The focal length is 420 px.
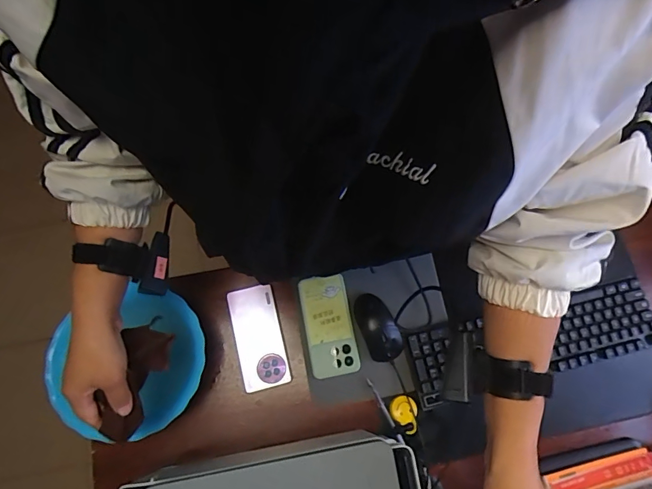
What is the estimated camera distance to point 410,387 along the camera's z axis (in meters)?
0.682

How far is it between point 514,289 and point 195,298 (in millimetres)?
493

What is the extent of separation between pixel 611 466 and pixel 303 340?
1.736 ft

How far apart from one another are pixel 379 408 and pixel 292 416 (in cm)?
14.1

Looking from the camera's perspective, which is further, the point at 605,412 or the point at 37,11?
the point at 605,412

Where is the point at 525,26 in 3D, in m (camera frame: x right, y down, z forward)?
(0.094, -0.102, 0.195)

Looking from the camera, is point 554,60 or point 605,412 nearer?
point 554,60

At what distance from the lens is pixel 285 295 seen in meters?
0.715

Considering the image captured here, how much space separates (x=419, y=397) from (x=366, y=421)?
0.302ft

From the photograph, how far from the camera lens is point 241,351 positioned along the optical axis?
68.6 centimetres

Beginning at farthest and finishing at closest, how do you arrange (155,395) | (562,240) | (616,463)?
(616,463), (155,395), (562,240)

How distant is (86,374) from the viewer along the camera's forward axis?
0.441 meters

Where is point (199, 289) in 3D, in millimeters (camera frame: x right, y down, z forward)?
(-206, 74, 696)

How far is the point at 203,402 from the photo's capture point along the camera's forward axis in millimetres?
687

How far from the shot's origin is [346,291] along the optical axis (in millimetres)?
716

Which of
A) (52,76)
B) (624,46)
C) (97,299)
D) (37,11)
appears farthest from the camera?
(97,299)

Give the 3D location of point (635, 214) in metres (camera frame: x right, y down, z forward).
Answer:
(0.224, -0.022, 0.299)

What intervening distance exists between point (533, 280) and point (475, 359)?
4.03 inches

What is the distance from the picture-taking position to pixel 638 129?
275 millimetres

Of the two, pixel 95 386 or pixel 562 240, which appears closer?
pixel 562 240

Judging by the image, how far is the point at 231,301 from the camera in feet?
2.328

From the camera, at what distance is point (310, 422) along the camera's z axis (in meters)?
0.672

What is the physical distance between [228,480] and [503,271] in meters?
0.378
